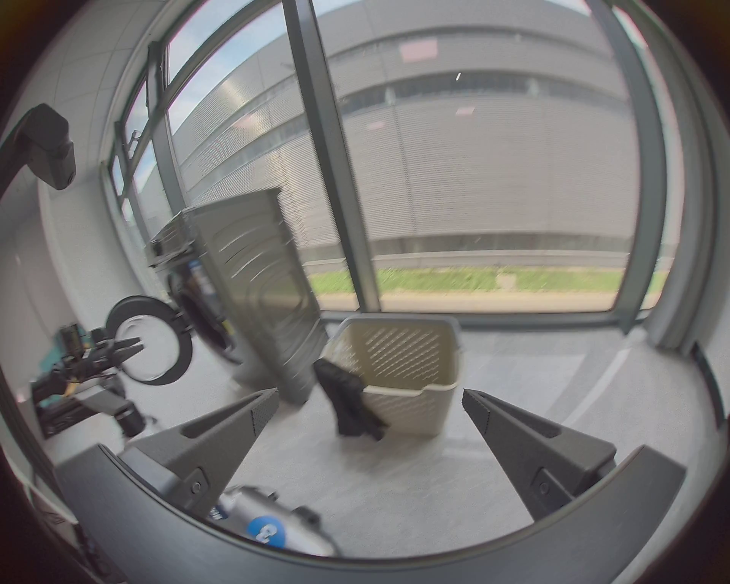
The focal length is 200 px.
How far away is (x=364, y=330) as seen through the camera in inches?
27.64

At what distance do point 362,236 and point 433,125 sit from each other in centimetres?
55.7

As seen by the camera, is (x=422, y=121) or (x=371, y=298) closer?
(x=422, y=121)

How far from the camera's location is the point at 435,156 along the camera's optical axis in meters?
0.640

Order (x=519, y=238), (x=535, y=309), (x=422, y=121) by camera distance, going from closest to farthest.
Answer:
(x=422, y=121)
(x=519, y=238)
(x=535, y=309)

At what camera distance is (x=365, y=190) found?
0.804 meters

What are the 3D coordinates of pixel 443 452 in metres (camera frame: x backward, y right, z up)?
(-0.509, 0.257, -0.529)

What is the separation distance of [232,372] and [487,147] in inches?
59.38

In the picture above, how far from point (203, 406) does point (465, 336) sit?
1478 millimetres

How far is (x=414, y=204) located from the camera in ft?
2.555

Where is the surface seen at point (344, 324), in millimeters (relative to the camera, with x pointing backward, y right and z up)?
(-665, -71, -111)

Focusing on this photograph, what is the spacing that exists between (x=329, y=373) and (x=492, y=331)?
2.776 feet

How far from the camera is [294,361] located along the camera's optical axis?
738 mm

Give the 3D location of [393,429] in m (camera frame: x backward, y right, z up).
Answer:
(-0.591, 0.098, -0.475)

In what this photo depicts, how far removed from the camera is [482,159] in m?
0.593

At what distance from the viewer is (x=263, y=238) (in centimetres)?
61.1

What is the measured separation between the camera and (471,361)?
0.790 meters

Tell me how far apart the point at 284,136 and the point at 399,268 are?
33.91 inches

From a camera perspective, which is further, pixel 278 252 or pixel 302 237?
pixel 302 237

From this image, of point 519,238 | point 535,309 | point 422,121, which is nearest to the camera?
point 422,121

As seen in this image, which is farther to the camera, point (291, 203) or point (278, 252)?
point (291, 203)

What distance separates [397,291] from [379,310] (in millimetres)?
157

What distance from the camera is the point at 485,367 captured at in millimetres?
743
